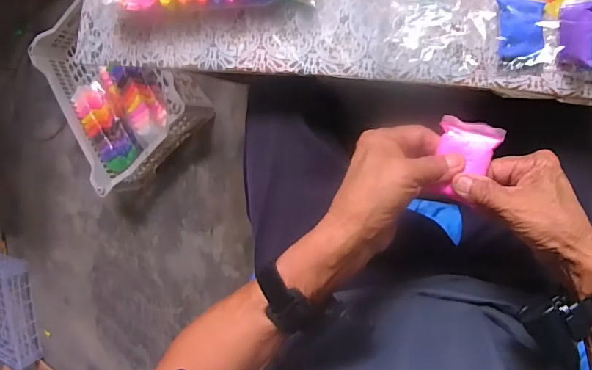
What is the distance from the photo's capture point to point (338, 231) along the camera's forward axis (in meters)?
0.342

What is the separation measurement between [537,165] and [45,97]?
1453 mm

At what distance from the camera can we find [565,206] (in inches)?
12.08

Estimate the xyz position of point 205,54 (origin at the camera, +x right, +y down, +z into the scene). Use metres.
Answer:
(-0.107, -0.144, 0.495)

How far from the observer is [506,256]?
1.553 feet

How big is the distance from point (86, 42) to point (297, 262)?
425mm

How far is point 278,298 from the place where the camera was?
348 mm

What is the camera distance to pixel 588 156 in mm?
899

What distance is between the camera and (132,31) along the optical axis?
523 mm

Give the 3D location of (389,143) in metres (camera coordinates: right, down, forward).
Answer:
(0.076, -0.033, 0.360)

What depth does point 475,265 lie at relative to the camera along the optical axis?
18.73 inches

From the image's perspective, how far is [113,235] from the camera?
129.3 cm

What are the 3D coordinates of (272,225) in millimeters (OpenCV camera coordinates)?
(-27, 45, 510)

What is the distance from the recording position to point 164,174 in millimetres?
1218

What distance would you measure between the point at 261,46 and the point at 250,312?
0.276 metres
